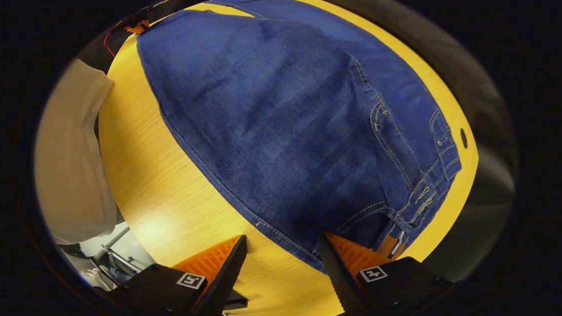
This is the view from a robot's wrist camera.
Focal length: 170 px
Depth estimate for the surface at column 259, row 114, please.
155 millimetres
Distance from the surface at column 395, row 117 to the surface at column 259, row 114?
174 millimetres
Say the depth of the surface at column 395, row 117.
170 millimetres
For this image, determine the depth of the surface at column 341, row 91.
165 millimetres
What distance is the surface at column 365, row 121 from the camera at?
165 millimetres
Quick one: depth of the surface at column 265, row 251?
145 millimetres
